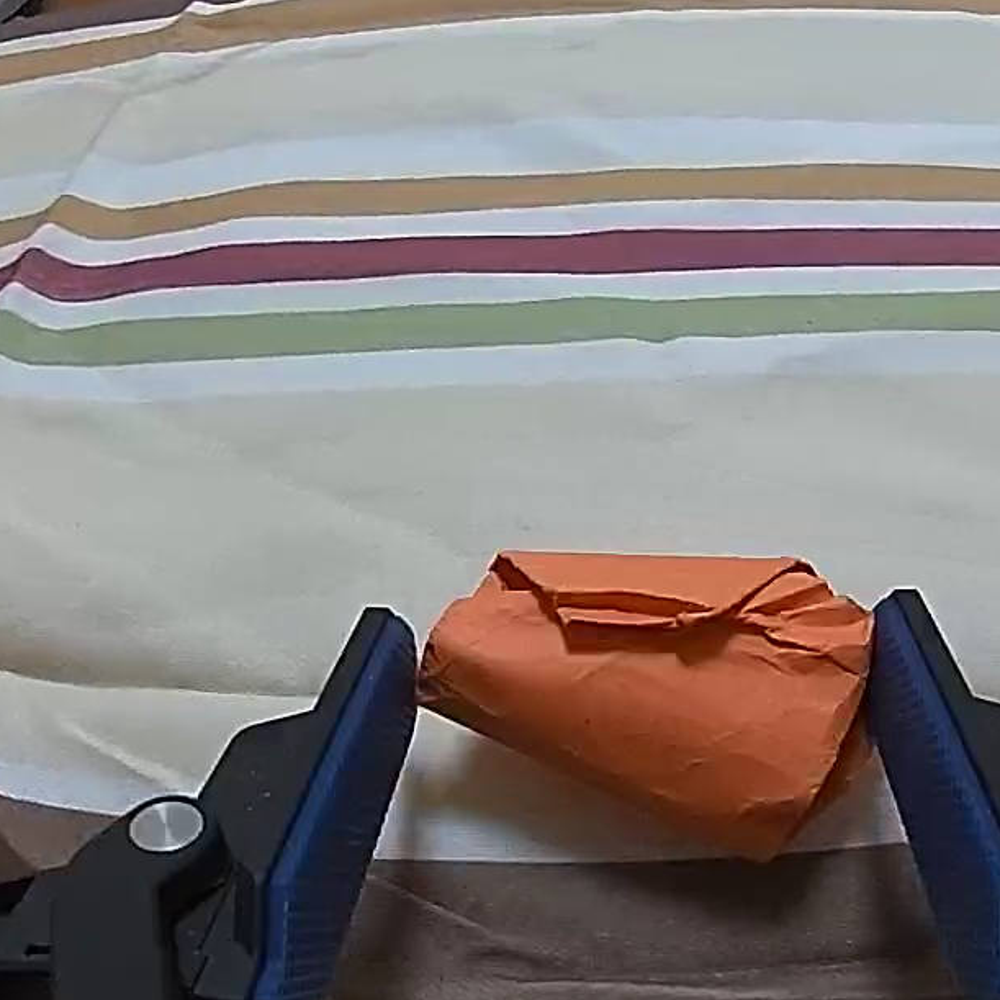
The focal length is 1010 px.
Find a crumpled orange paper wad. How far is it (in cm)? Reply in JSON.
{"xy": [658, 729], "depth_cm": 10.7}
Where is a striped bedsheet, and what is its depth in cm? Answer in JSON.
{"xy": [626, 131], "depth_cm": 22.3}
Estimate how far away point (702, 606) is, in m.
0.114
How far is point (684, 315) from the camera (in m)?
0.184
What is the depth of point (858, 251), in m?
0.196
